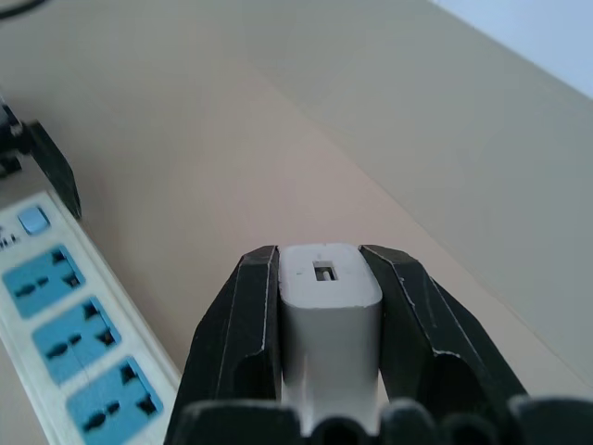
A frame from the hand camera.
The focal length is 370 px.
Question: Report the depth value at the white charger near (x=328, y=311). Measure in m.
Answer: 0.07 m

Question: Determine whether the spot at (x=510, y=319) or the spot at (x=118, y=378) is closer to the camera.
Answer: the spot at (x=118, y=378)

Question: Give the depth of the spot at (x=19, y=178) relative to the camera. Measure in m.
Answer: 0.28 m

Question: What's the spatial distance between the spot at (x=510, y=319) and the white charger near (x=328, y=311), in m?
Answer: 0.27 m

